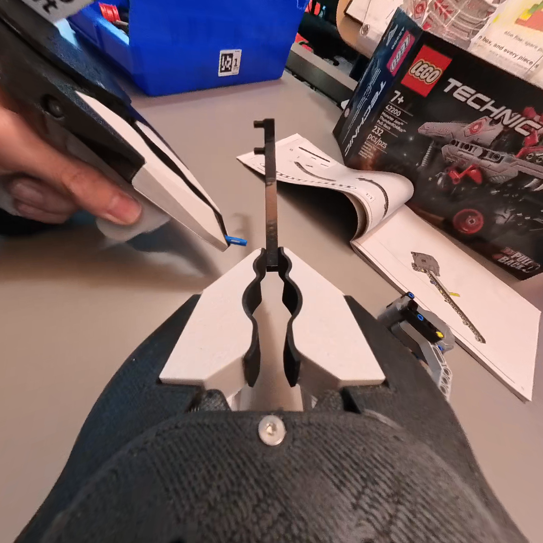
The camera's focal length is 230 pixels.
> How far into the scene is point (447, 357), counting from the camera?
198mm
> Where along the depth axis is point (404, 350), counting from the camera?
72mm
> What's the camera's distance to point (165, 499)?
41mm
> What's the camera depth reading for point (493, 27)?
267mm
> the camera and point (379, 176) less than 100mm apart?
no
